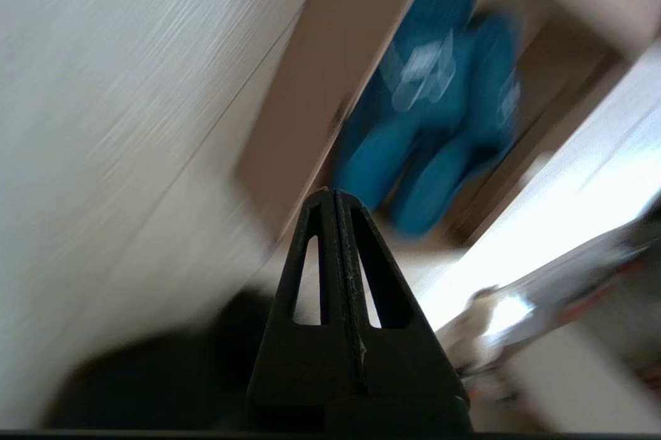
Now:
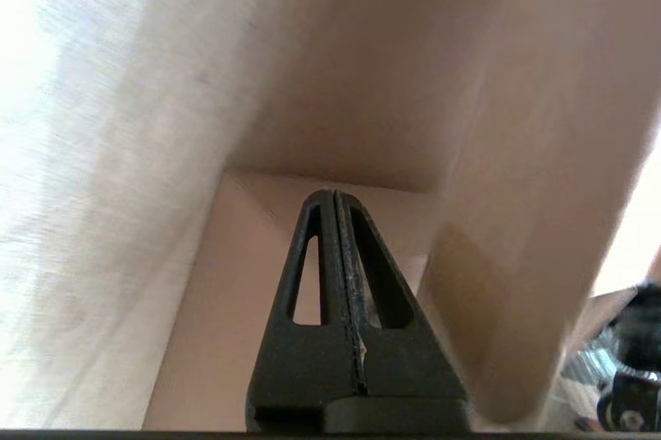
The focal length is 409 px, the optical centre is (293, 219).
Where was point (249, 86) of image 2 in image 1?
out of view
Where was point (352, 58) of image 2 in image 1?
out of view
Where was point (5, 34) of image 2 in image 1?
out of view
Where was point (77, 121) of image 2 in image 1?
out of view
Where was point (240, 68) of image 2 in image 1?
out of view
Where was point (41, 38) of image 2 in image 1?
out of view
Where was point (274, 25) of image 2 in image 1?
out of view
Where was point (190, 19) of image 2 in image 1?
out of view
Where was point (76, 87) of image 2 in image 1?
out of view
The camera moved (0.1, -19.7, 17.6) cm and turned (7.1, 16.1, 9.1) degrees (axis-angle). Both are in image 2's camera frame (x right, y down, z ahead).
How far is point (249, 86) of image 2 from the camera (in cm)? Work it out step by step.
Same point in image 1: out of view, so can't triangulate
Depth by eye ~ 21.4 cm
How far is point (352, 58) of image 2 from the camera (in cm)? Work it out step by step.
Same point in image 1: out of view, so can't triangulate
Depth by eye ~ 24.3 cm
